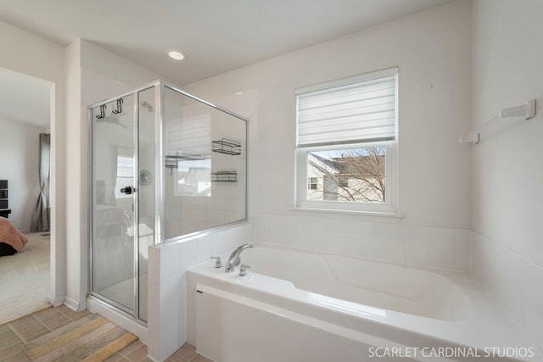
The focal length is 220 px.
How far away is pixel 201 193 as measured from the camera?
232cm

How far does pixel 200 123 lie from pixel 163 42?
2.62 ft

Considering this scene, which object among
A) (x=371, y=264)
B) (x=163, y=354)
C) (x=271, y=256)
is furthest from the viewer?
(x=271, y=256)

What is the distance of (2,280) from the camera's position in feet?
8.27

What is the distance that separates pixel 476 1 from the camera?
1491 mm

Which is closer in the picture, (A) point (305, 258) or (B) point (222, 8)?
(B) point (222, 8)

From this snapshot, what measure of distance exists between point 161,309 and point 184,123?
5.04 feet

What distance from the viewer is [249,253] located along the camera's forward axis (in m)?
2.14

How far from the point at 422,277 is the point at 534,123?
120 centimetres

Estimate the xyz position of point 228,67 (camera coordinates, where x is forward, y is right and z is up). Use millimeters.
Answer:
(2539, -493, 1308)

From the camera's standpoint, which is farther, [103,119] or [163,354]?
[103,119]

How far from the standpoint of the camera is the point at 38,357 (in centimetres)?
143

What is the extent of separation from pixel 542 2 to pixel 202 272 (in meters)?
2.22

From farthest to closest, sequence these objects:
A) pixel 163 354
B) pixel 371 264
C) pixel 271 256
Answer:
pixel 271 256, pixel 371 264, pixel 163 354

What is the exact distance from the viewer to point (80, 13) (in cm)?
172

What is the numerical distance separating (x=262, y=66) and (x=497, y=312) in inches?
104

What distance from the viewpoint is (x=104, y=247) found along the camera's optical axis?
6.68 ft

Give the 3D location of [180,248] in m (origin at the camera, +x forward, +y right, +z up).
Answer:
(1.59, -0.66, -0.49)

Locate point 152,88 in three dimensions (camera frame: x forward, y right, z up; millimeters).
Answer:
(1637, -884, 686)

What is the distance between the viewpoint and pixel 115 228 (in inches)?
79.1

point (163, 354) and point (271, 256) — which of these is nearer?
point (163, 354)

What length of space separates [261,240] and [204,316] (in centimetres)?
100

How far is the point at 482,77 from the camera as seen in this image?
1400 mm
